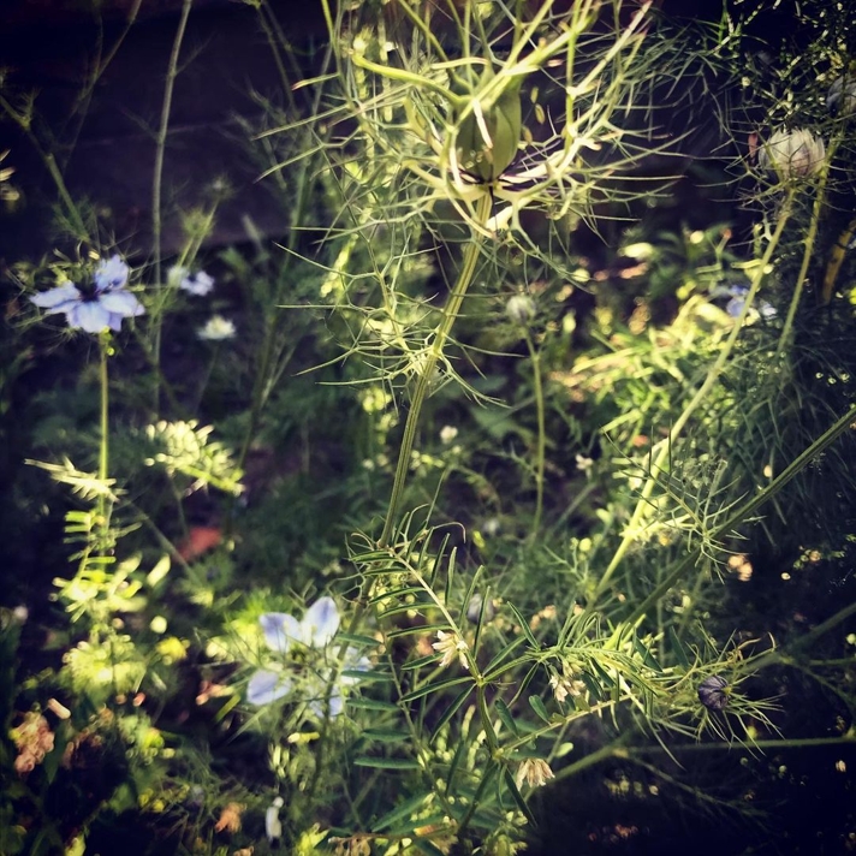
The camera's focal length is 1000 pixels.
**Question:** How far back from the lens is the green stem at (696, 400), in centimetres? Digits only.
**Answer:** 30.2

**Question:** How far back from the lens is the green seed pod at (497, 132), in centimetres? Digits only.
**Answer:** 20.4

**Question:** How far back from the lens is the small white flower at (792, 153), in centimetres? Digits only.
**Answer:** 28.6

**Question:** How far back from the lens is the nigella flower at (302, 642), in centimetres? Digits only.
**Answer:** 33.5

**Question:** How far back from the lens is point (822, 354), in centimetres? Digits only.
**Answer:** 32.4

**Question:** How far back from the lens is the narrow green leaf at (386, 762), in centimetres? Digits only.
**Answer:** 28.7

